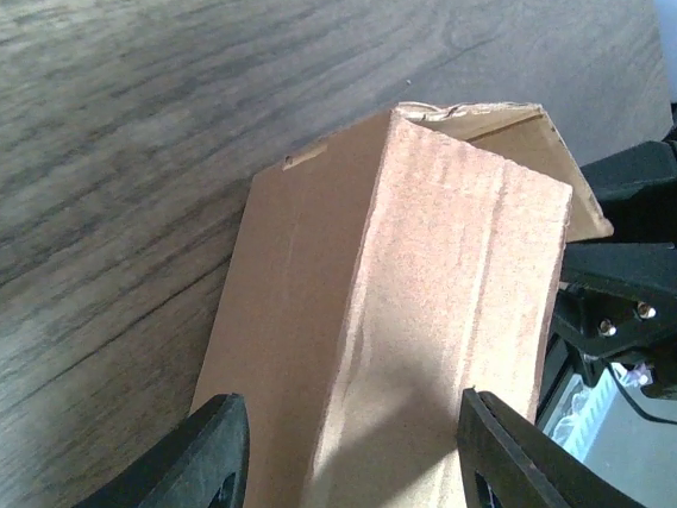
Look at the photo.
What's the camera's distance to the surface at (185,331) in cm? Answer: Approximately 16.8 centimetres
What's the camera's distance to the surface at (17,18) in cm? Answer: Approximately 13.6 centimetres
What's the camera's distance to the surface at (568,86) in cm? Answer: Approximately 35.5 centimetres
